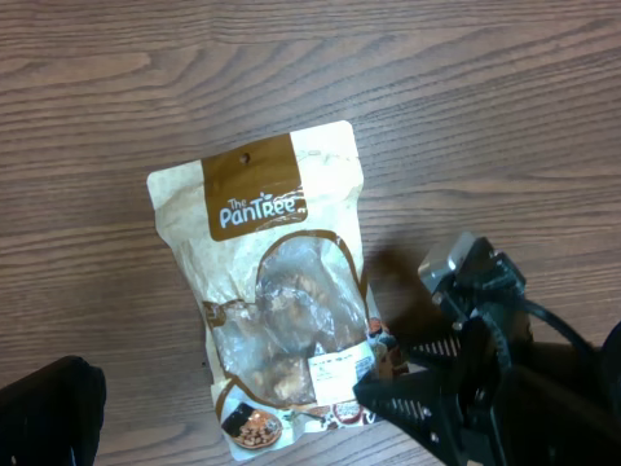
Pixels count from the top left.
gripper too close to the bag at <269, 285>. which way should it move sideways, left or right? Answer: right
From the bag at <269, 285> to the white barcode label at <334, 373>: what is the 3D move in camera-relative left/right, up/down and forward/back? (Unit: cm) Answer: 4.6 centimeters to the right, then 6.3 centimeters down, then 0.1 centimeters forward
